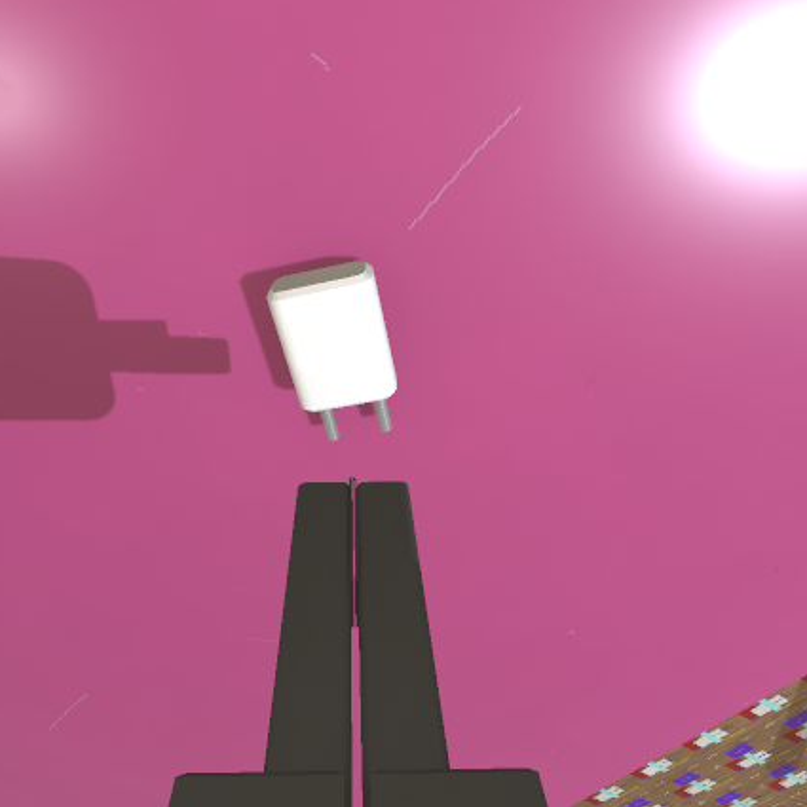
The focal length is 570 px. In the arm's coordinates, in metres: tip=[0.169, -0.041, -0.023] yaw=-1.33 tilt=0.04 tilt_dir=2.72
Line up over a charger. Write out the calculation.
Charger: at (335, 340)
Where the gripper would land: (356, 382)
Gap right in the image ≈ -0.006 m
Gap up in the image ≈ 0.015 m
Image right, in the arm's axes = (cos(yaw), sin(yaw)) = (cos(-1.33), sin(-1.33)) = (0.238, -0.971)
Image up, in the arm's axes = (-sin(yaw), cos(yaw)) = (0.971, 0.238)
Move = gap right × image right + gap up × image up = -0.006 × (0.238, -0.971) + 0.015 × (0.971, 0.238) = (0.013, 0.009) m
New position = tip + move = (0.169, -0.041) + (0.013, 0.009) = (0.182, -0.032) m
Distance to move = √(0.013² + 0.009²) = 0.016 m
Lined up to begin with (within 0.02 m)? 0.016 < 0.02, so yes
